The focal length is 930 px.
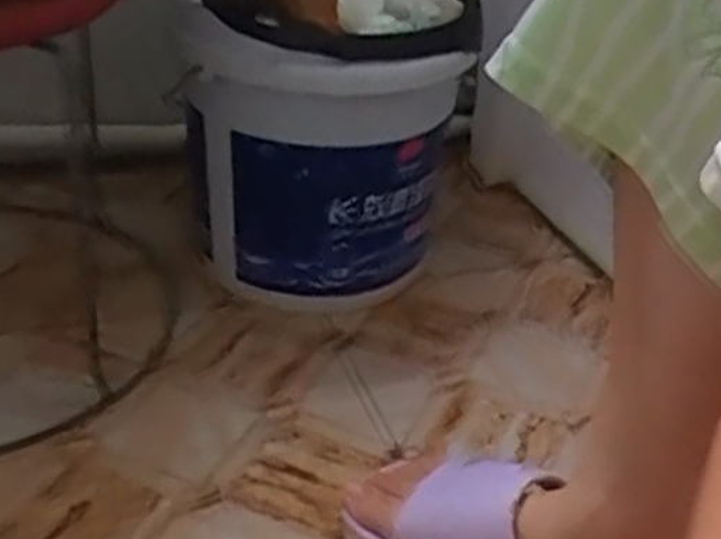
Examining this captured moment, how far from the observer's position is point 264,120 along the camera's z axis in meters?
0.72

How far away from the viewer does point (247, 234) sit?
776 millimetres

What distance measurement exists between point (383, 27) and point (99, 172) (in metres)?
0.42

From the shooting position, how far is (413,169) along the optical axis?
2.566 ft

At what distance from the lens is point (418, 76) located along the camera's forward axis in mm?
710

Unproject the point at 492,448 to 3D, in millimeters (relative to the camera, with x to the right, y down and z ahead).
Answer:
(100, 136, 714)

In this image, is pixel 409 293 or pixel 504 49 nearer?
pixel 504 49

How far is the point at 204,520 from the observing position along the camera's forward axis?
0.64m

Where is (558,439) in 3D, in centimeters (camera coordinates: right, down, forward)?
(15.2, 13.1, 72.1)

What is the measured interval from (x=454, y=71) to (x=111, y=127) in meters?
0.42

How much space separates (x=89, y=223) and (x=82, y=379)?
0.24 meters

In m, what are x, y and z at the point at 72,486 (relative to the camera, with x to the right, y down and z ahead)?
(-0.198, 0.149, 0.644)

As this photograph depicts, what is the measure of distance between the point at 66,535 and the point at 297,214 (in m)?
0.30

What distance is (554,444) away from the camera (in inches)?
28.27

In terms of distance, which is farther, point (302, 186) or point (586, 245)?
point (586, 245)

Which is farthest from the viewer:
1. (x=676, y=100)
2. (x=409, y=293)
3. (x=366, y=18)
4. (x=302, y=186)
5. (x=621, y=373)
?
(x=409, y=293)

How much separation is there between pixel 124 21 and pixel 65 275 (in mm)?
239

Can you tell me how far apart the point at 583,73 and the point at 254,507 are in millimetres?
381

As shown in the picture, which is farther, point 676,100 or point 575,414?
point 575,414

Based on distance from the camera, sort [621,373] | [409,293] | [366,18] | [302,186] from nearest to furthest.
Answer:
[621,373], [366,18], [302,186], [409,293]

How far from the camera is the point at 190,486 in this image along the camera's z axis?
65.7cm

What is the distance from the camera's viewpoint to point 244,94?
712mm

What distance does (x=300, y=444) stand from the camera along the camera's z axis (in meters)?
0.69
